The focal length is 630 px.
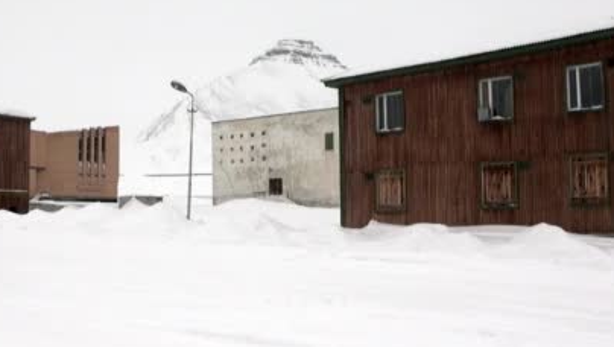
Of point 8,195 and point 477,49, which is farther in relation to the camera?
point 8,195

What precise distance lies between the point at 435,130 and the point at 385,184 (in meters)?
2.80

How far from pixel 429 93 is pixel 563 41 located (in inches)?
184

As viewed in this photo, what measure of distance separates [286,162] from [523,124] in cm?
2182

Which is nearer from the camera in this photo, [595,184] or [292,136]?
[595,184]

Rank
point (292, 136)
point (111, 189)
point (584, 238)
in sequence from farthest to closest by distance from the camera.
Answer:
point (111, 189), point (292, 136), point (584, 238)

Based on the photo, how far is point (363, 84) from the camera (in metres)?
25.0

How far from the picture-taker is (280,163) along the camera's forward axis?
136 ft

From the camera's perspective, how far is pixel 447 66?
22.5 meters

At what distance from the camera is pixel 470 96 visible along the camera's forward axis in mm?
22083

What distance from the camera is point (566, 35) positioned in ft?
65.3

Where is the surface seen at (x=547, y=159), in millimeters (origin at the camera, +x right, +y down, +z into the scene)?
(7418, -461, 20323)

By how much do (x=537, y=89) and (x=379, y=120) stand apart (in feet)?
19.3

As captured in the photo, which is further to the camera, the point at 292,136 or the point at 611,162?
the point at 292,136

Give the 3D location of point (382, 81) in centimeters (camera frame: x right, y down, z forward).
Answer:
(285, -352, 2437)

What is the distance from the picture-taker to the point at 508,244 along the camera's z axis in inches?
688

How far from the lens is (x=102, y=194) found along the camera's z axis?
53.2 meters

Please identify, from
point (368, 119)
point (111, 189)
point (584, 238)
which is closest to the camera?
point (584, 238)

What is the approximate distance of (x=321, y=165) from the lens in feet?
129

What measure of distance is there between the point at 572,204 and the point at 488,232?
8.46 feet

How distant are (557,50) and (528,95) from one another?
1.58 m

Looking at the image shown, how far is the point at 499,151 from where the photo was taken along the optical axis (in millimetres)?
21316

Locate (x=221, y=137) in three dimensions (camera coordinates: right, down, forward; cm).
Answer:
(-614, -255, 4468)
